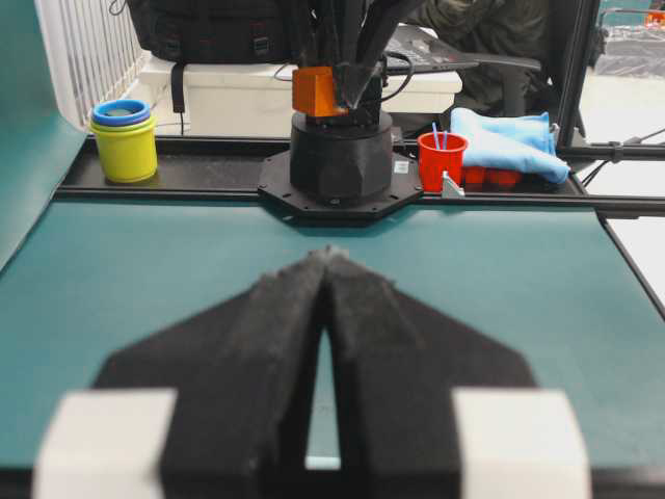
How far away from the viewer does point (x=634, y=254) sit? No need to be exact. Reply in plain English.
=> The distance from the camera to point (x=634, y=254) is 71 centimeters.
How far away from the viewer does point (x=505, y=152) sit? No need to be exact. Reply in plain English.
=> The distance from the camera to point (x=505, y=152) is 81 centimeters.
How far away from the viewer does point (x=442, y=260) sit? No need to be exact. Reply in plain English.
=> The distance from the camera to point (x=442, y=260) is 66 centimeters.
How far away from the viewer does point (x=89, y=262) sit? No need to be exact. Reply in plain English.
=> The distance from the camera to point (x=89, y=262) is 62 centimeters.
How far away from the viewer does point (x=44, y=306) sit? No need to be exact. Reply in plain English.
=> The distance from the camera to point (x=44, y=306) is 56 centimeters.
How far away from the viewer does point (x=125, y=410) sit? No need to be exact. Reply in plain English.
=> The distance from the camera to point (x=125, y=410) is 6 centimeters.
